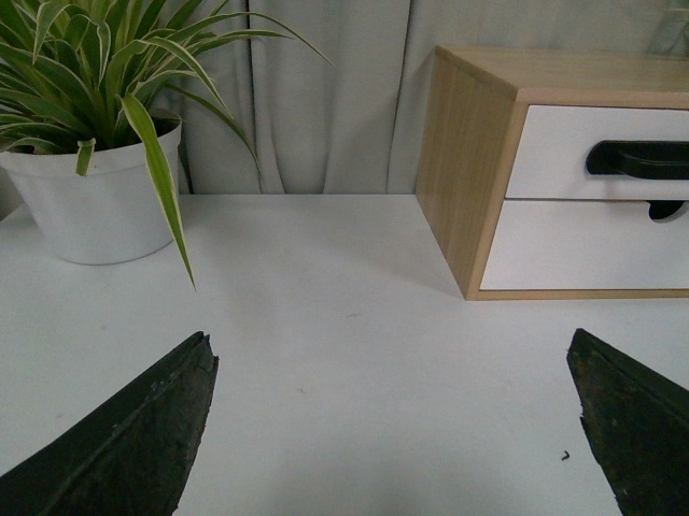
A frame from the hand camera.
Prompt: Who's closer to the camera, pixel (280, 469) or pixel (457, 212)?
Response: Looks like pixel (280, 469).

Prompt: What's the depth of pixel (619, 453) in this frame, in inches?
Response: I'd say 3.3 in.

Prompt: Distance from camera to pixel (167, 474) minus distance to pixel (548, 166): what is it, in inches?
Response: That's about -10.9 in.

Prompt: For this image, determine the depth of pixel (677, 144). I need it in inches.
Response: About 13.3 in.

